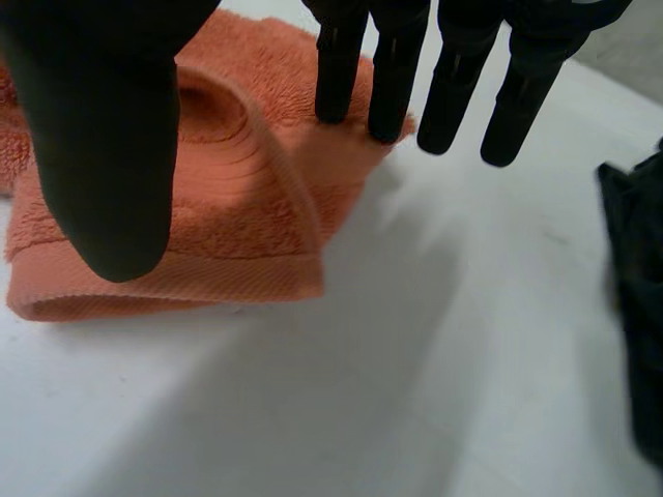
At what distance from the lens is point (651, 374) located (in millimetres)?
191

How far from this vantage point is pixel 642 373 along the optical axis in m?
0.19

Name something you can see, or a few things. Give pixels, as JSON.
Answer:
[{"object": "towel", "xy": [207, 206]}]
